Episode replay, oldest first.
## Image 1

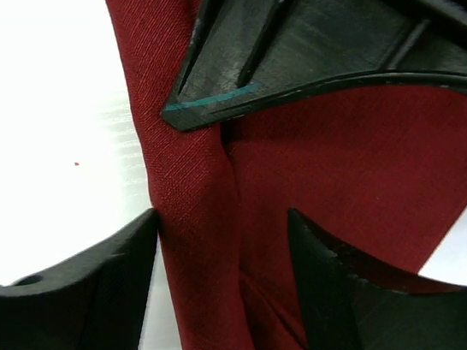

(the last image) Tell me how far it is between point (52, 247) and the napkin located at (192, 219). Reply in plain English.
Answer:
About 3.0 inches apart.
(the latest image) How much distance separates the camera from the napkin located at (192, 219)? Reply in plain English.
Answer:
Approximately 5.5 inches.
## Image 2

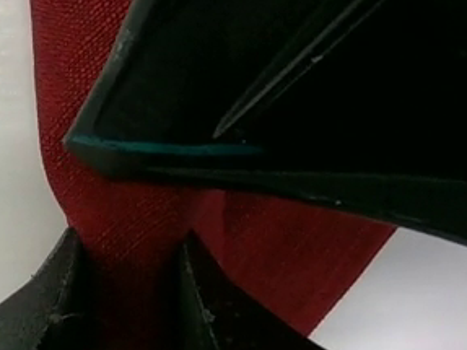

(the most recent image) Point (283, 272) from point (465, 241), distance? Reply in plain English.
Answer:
That's roughly 4.1 inches.
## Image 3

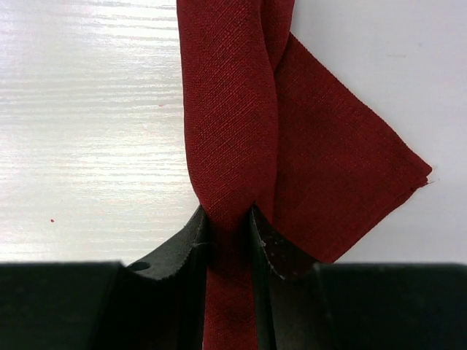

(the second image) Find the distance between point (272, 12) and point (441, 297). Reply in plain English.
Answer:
Close to 6.3 inches.
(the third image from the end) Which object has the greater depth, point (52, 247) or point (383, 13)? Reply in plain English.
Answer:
Point (52, 247) is more distant.
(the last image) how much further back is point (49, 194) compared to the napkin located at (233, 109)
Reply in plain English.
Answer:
My estimate is 1.5 inches.
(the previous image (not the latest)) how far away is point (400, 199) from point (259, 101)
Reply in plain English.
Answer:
I get 1.0 inches.
